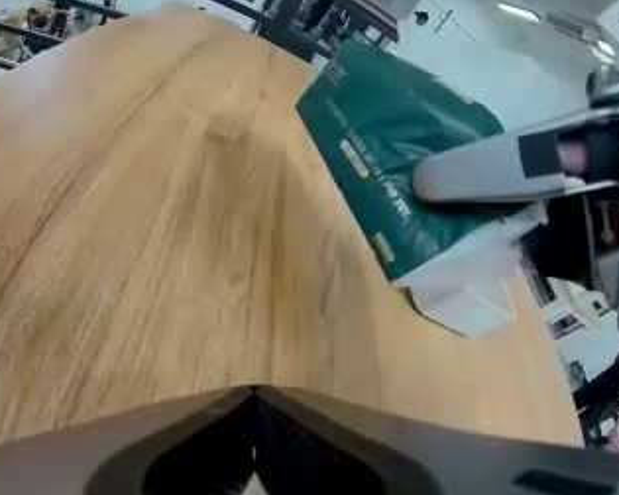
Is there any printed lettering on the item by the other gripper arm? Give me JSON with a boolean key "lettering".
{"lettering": true}
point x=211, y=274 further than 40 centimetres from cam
No
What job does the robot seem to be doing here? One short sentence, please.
It seems to be handling a packet with a gripper over a table.
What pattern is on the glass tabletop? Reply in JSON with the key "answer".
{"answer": "The tabletop isn't glass; it has a wood-grain surface."}
